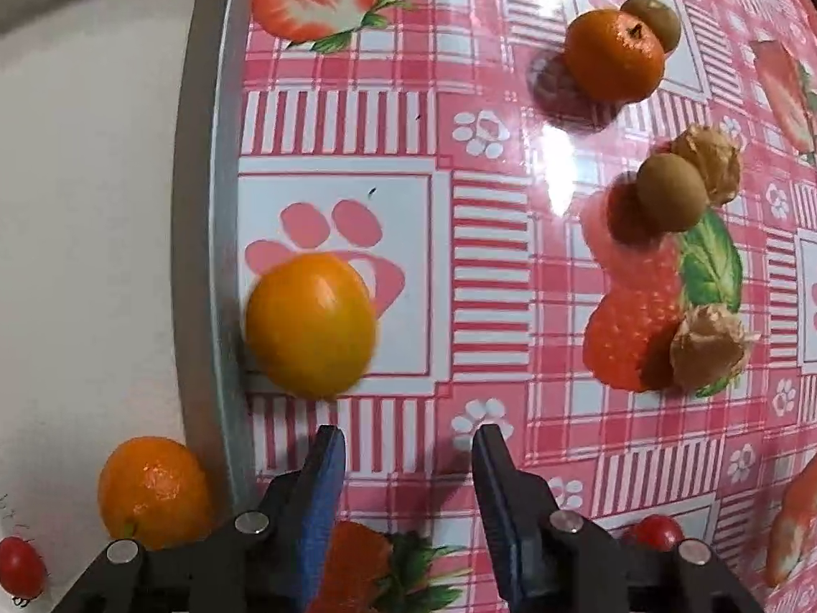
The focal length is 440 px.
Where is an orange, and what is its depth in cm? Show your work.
Position in the image: (319, 351)
Endpoints: (278, 266), (347, 389)
Span in pixels = √((347 - 278)² + (389 - 266)²) = 141 px
True span ≈ 3.5 cm
Distance from the camera = focal length × true span / span in pixels = 440 × 3.5 / 141 = 10.9 cm
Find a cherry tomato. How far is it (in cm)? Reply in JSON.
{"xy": [662, 533], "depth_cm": 12.6}
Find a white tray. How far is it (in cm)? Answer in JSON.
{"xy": [44, 257], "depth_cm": 11.0}
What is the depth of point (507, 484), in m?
0.086
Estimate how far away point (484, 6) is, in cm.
12.7
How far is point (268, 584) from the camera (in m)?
0.061
